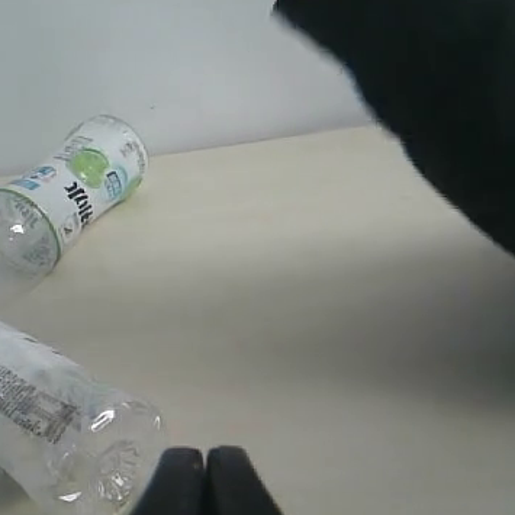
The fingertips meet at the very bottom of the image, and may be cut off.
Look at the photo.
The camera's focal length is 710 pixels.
Figure out the distance from the fingertips to the green-white label near (x=66, y=192). Answer in a sentence. That's about 43.0 centimeters.
teleop check: sideways distance from claw to the white barcode label near (x=16, y=402)? Tell me briefly. Looks like 7.8 centimeters to the left.
Would the hand remain short of the white barcode label near (x=16, y=402) following a 10 centimeters forward move along its axis? (Y/N) Y
